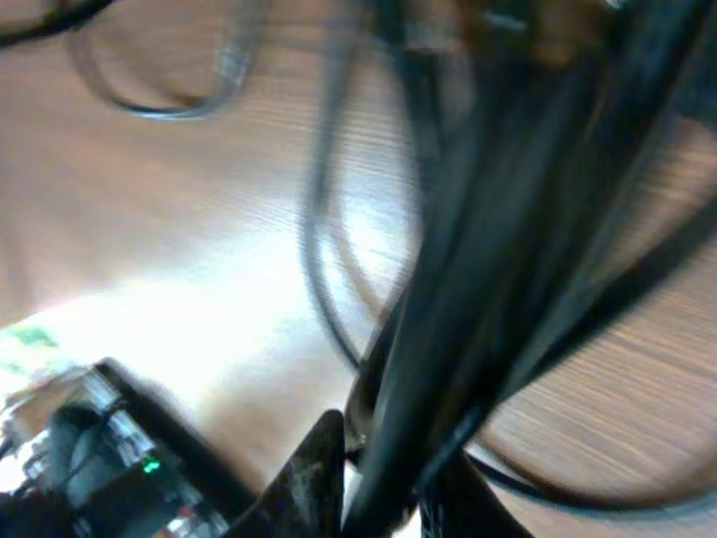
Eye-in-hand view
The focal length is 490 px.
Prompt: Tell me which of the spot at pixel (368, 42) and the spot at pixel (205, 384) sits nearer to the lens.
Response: the spot at pixel (368, 42)

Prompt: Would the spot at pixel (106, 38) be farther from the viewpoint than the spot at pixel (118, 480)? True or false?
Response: false

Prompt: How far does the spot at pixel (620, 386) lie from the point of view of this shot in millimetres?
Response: ~140 millimetres

